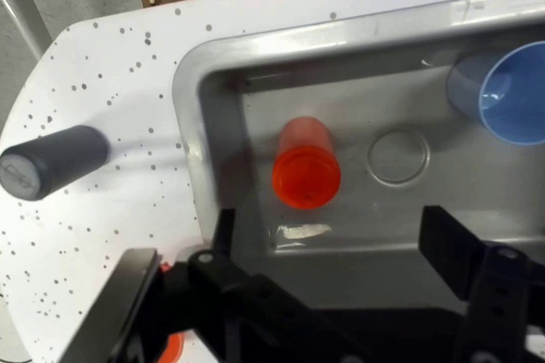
1. With the gripper opened to 1 cm, will the dark gray cylinder fit between the fingers?
No
2. What's the depth to the speckled countertop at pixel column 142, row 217 (centimetres)?
23.3 cm
3. For the log: distance between the dark gray cylinder at pixel column 54, row 161 and the metal sink basin at pixel column 294, row 47 (centimetres)?
12.8 cm
4. Tell me how long the dark gray cylinder is, end to end. Answer in centimetres.
5.8 cm
5. Not the pixel distance, the real one: how far is the pale-blue cup at pixel column 526, row 93 from the speckled countertop (centimetres)?
22.9 cm
6. Tell me the distance from the camera to the metal sink basin. Answer in centimetres.
18.0 cm
